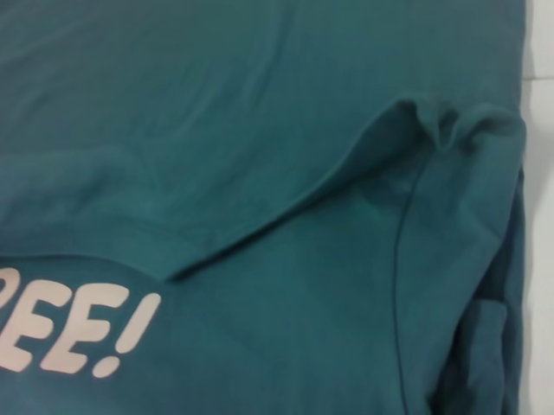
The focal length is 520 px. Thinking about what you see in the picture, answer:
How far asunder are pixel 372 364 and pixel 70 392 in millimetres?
157

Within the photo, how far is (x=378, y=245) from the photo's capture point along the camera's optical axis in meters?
0.26

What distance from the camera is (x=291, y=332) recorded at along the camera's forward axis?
25.0 cm

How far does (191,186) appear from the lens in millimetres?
328

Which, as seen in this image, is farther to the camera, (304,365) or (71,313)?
(71,313)

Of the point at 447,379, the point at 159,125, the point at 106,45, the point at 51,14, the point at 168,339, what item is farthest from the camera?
the point at 51,14

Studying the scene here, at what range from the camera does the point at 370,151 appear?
260 millimetres

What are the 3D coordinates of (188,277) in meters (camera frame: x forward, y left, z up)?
(0.289, 0.052, -0.037)

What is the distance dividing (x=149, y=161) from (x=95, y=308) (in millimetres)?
107

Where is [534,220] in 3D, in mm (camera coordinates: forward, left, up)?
(247, -118, -5)

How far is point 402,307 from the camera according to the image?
0.23m

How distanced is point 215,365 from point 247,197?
100 mm

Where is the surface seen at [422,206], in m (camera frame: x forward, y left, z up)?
(0.258, -0.069, 0.002)

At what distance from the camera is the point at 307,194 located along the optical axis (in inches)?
10.71

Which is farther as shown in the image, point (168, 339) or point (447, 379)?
point (168, 339)

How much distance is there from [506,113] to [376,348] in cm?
12.6

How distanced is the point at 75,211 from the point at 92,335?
0.320 ft

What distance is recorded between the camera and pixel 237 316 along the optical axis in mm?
265

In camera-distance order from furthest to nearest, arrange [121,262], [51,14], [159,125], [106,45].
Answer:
[51,14]
[106,45]
[159,125]
[121,262]

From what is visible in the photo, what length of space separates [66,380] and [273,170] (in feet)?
0.53

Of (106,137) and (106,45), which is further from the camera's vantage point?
(106,45)

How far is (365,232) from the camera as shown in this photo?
26.6cm

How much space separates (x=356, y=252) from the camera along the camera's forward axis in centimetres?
26.2
